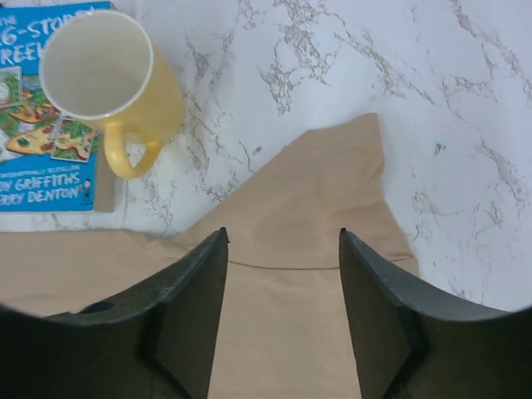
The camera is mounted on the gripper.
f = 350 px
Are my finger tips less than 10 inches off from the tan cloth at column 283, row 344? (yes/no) Yes
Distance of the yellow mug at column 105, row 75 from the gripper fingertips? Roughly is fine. 9 inches
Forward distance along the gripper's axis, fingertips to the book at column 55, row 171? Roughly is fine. 5 inches
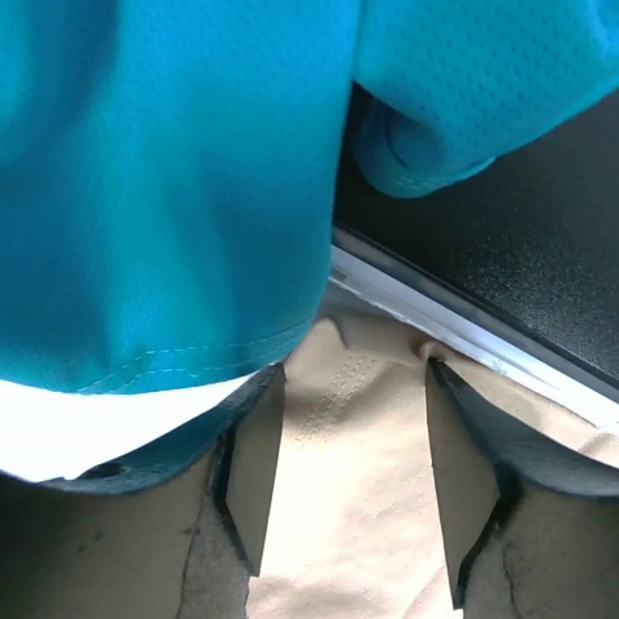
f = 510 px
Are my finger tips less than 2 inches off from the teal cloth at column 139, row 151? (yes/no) No
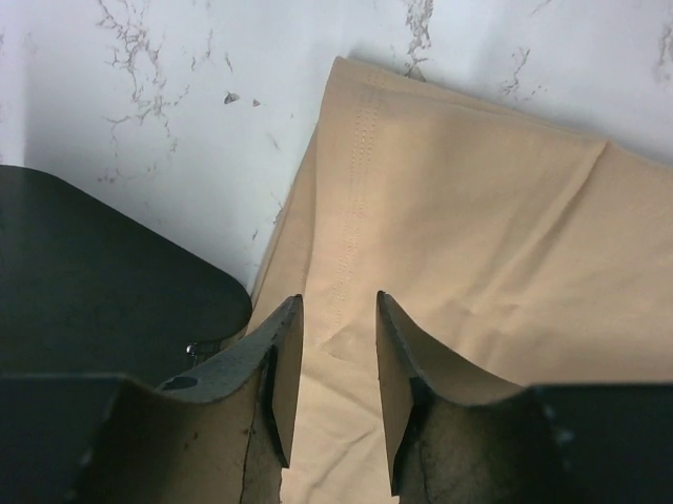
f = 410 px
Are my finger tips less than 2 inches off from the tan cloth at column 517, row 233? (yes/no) No
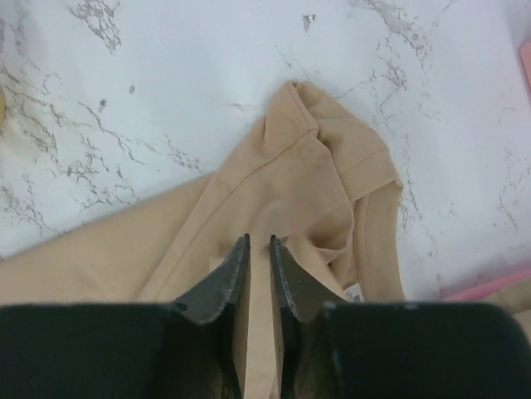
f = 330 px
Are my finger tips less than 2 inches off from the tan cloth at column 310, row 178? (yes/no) No
